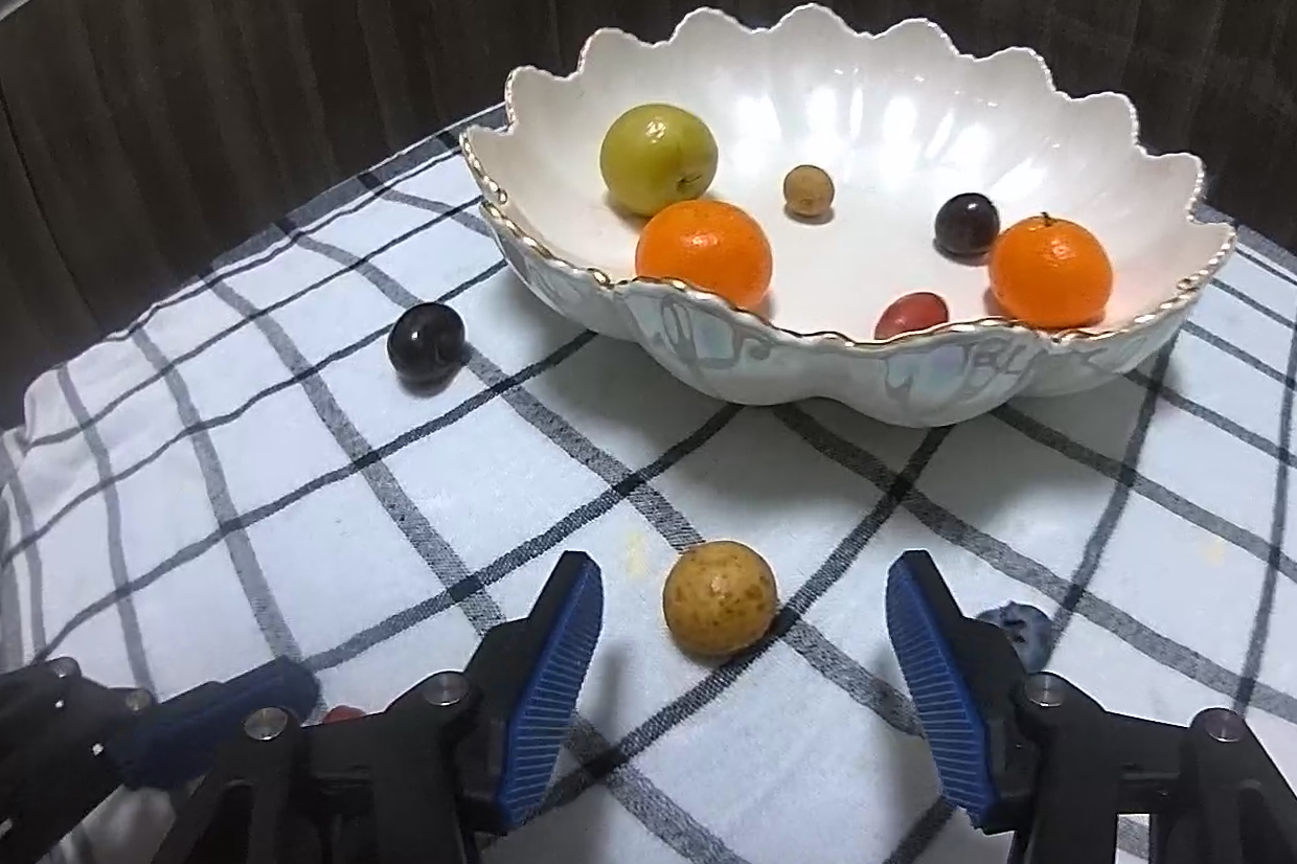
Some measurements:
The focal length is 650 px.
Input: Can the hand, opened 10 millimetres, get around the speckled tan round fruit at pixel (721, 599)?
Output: no
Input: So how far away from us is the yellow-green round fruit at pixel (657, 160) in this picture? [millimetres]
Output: 236 millimetres
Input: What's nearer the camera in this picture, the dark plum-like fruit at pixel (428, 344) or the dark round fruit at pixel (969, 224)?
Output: the dark plum-like fruit
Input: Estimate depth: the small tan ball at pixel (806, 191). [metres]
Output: 0.258 metres
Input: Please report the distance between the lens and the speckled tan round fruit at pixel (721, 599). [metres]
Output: 0.134 metres
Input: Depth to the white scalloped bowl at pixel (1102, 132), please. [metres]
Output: 0.251 metres
